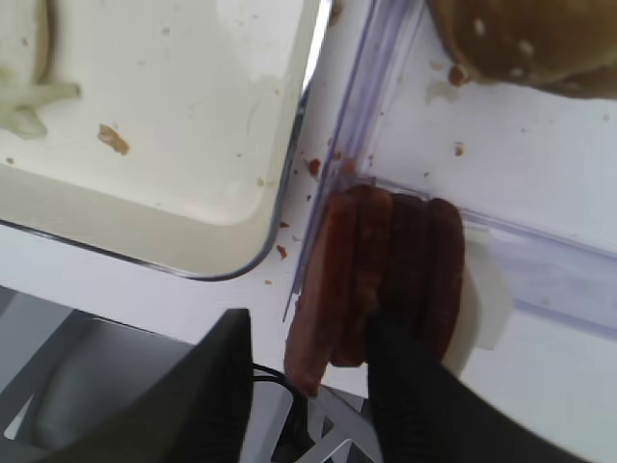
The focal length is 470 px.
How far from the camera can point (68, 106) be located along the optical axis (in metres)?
0.18

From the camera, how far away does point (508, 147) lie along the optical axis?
0.16 metres

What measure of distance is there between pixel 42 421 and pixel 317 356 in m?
0.36

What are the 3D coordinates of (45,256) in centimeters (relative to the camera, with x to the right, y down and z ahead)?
(-12.1, 1.8, 21.6)

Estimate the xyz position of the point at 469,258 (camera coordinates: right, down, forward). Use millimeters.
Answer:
(52, 14, 155)

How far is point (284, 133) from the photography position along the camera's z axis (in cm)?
16.9

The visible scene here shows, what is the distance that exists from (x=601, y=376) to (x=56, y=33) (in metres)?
0.25

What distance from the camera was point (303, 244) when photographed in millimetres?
192

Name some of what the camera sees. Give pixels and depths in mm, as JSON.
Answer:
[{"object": "tray", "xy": [155, 206], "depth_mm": 193}, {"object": "meat patties", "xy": [386, 280], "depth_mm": 129}]

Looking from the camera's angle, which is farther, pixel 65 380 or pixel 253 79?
pixel 65 380

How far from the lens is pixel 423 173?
0.556ft

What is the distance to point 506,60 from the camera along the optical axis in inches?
3.35

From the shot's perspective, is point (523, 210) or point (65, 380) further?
point (65, 380)

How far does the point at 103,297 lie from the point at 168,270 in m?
0.07

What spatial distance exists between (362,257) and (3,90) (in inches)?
5.34

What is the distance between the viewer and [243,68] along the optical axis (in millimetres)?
162

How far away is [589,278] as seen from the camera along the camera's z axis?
17.8 cm

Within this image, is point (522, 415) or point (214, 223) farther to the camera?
point (522, 415)
